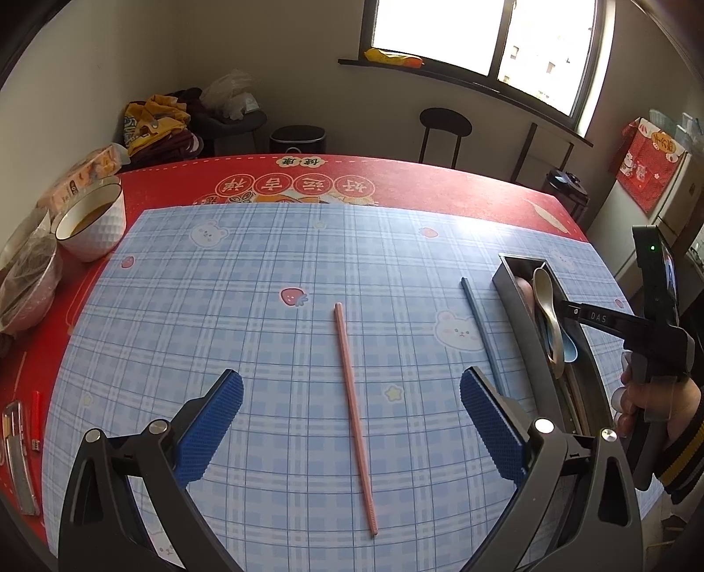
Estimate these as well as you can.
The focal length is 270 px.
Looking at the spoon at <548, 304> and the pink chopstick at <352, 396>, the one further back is the spoon.
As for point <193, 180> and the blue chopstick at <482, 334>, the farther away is point <193, 180>.
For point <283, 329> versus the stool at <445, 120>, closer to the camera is point <283, 329>.
